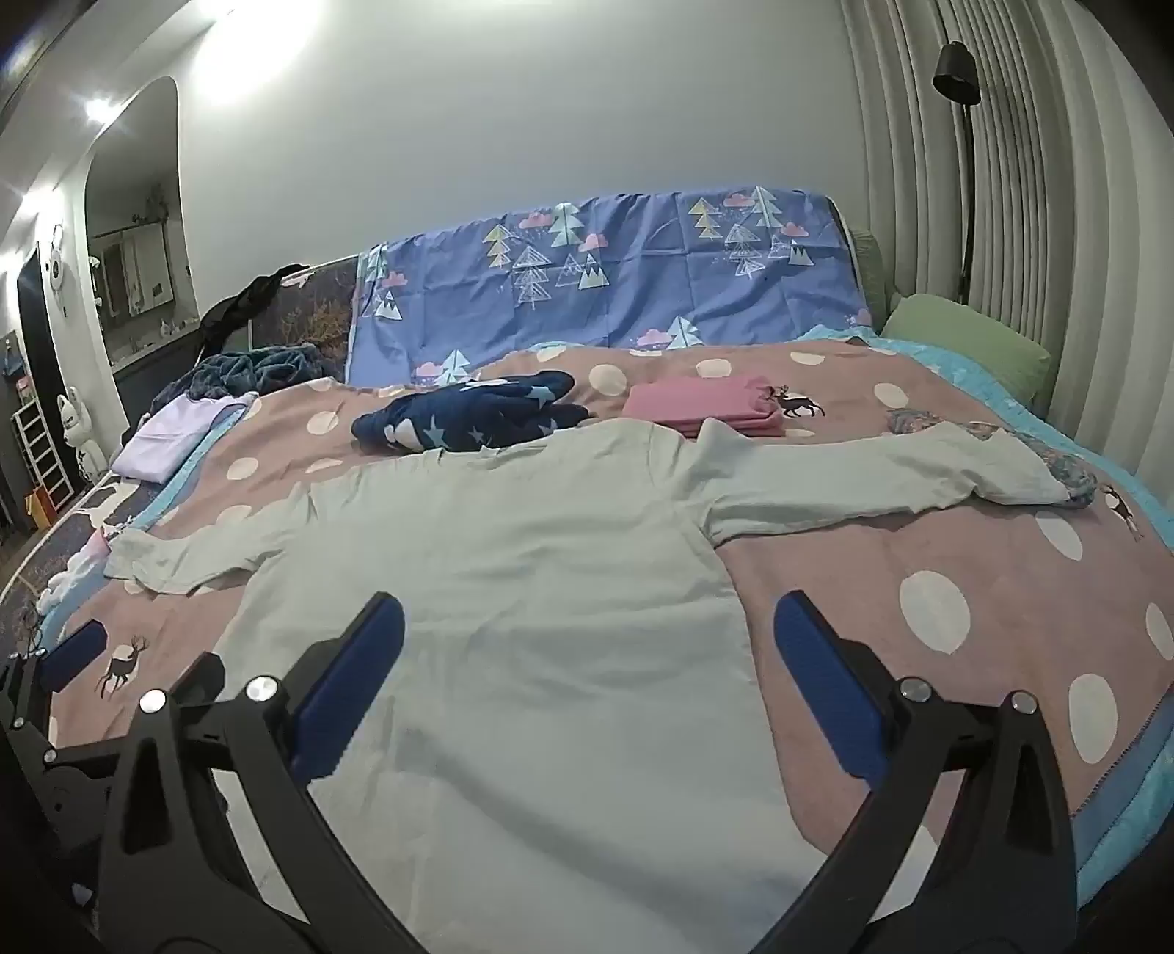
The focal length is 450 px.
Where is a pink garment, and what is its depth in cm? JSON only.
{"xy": [674, 402], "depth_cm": 59.3}
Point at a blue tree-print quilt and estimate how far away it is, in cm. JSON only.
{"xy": [752, 263], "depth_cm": 112.0}
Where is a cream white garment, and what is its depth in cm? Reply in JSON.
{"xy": [560, 770], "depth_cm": 21.3}
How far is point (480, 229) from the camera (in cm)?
116.6
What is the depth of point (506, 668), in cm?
28.1
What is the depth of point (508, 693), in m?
0.264
